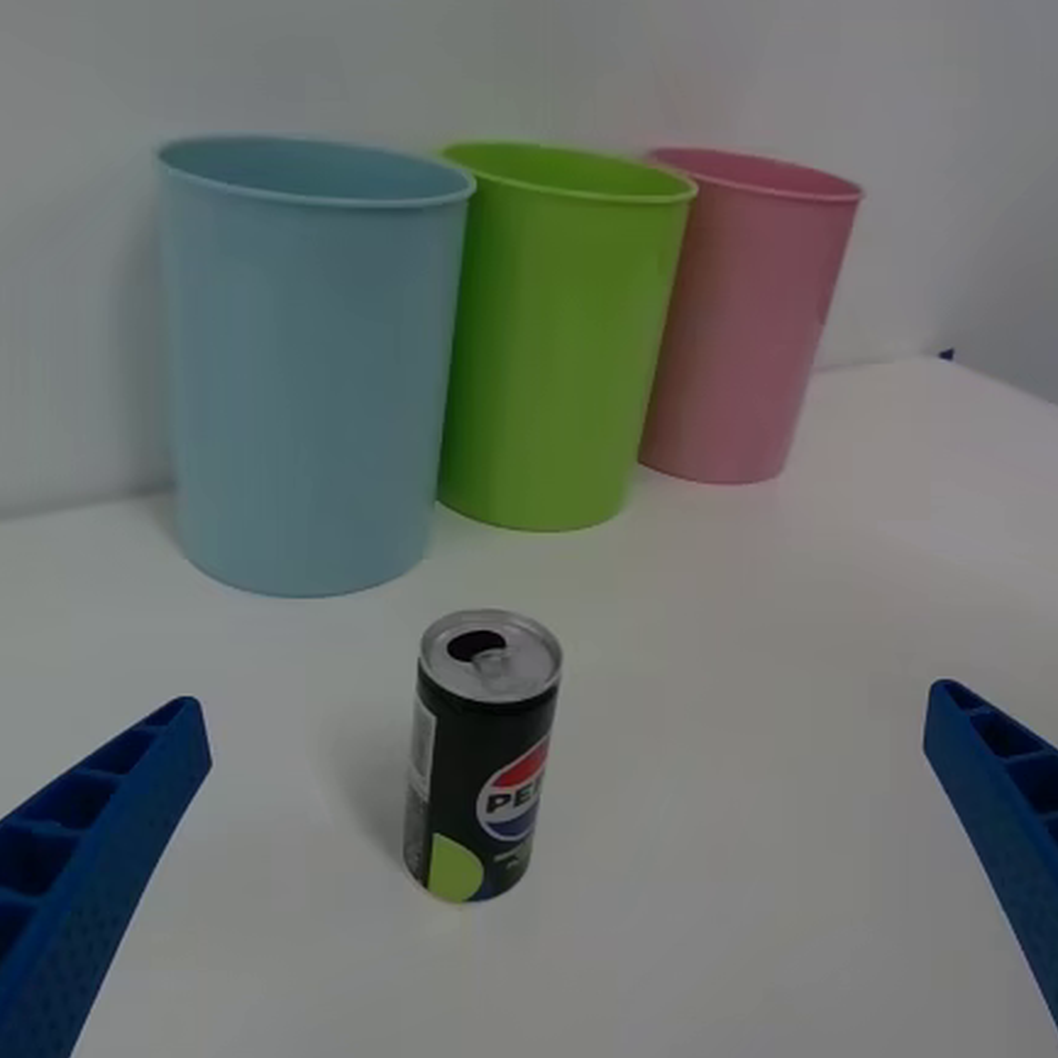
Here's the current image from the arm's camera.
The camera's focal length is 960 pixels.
depth of the can at <482, 717> (cm): 33
approx. length of the can at <482, 717> (cm): 11
the can at <482, 717> est. width (cm): 5
